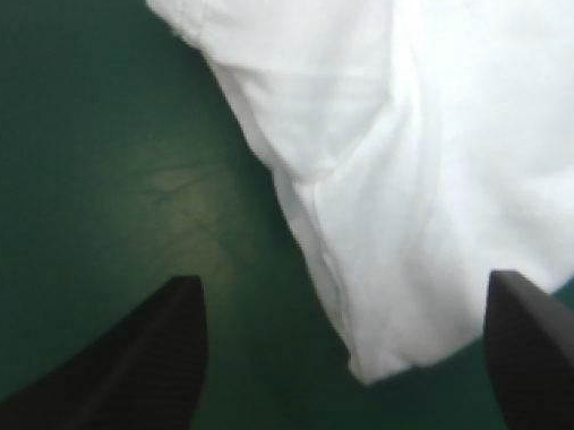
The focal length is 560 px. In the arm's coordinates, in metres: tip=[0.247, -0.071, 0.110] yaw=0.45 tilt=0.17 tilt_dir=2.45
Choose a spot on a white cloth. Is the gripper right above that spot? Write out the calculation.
White cloth: at (467, 97)
Spot straight below the gripper: (351, 278)
Gap right in the image ≈ 0.030 m
Gap up in the image ≈ 0.042 m
Image right, in the arm's axes = (cos(yaw), sin(yaw)) = (cos(0.45), sin(0.45)) = (0.900, 0.435)
Image up, in the arm's axes = (-sin(yaw), cos(yaw)) = (-0.435, 0.900)
Move = gap right * image right + gap up * image up = 0.030 * (0.900, 0.435) + 0.042 * (-0.435, 0.900) = (0.009, 0.051) m
Goal = tip + move = (0.247, -0.071) + (0.009, 0.051) = (0.256, -0.020) m
Distance to move = sqrt(0.009^2 + 0.051^2) = 0.052 m
Lined up (within 0.02 m)? 0.052 >= 0.02, so no
